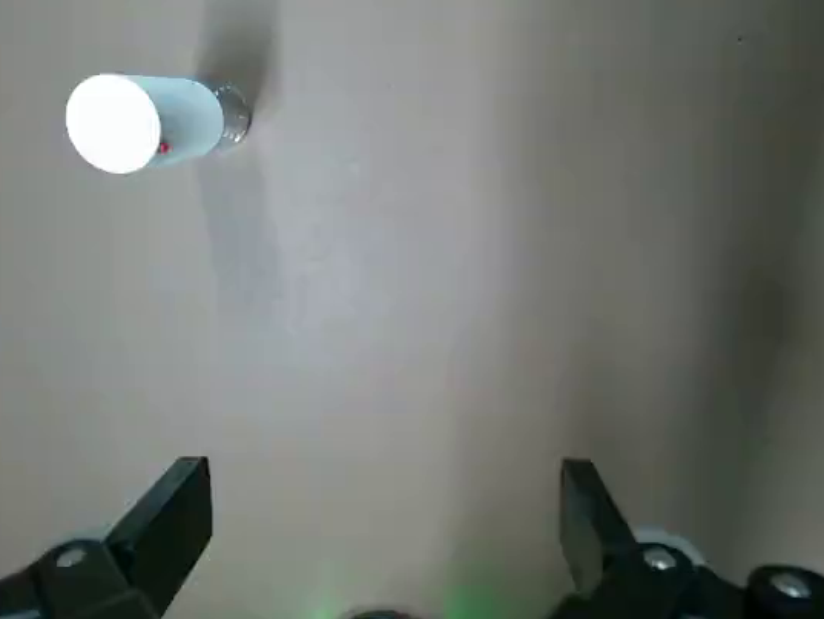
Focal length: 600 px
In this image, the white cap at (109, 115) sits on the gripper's left.
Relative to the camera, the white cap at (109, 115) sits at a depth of 36.3 cm.
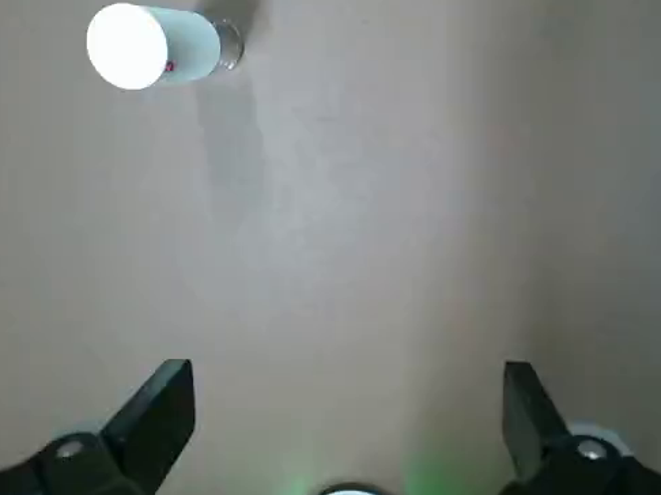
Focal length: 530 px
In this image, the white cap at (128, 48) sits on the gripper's left.
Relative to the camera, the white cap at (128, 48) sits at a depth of 37.4 cm.
